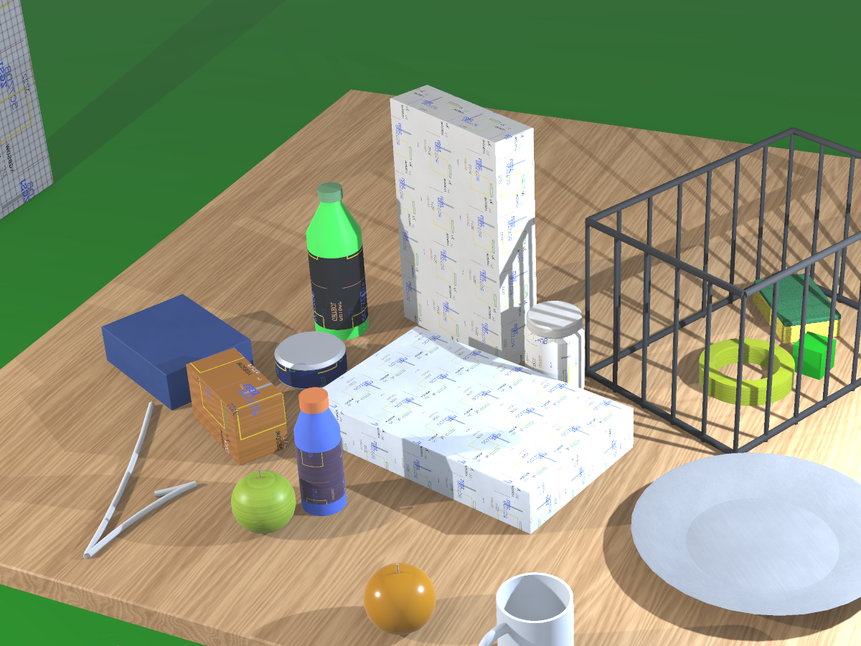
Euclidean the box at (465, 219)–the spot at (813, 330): 1.5 ft
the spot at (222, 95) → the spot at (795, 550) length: 11.3 ft
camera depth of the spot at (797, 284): 6.6 ft
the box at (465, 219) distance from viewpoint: 6.1 ft
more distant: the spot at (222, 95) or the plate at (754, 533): The spot at (222, 95)
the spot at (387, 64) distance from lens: 16.2 ft
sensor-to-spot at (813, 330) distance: 6.4 ft
